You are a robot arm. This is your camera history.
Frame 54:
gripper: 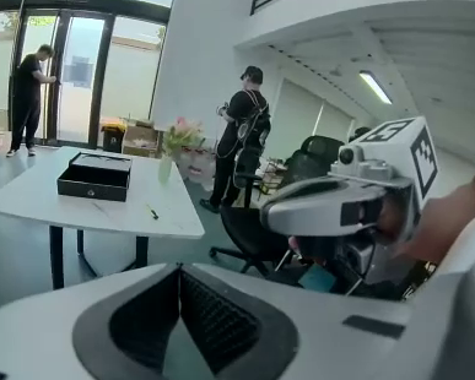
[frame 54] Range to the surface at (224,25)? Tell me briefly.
2.56 meters, roughly.

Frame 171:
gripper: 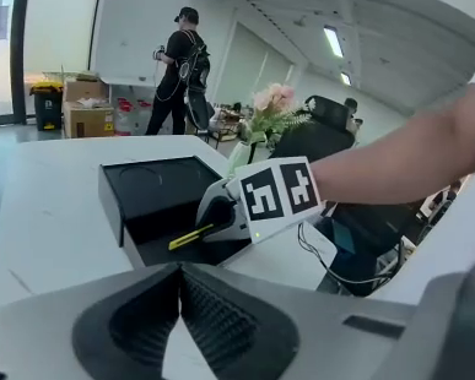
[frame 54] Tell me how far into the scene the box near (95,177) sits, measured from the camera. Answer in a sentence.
Its depth is about 0.55 meters.

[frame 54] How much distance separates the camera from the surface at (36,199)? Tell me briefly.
0.35 meters from the camera.

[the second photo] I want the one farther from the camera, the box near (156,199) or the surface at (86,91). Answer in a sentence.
The surface at (86,91) is deeper.

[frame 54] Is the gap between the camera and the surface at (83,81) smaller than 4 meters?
Yes

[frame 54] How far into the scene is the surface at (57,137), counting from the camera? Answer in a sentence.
The camera is 2.16 meters from the surface at (57,137).

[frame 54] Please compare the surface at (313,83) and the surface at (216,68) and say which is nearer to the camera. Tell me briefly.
The surface at (216,68), by the look of it.

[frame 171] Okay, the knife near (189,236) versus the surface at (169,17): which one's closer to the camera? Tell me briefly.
The knife near (189,236).

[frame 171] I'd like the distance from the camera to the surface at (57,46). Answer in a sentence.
The camera is 1.18 meters from the surface at (57,46).

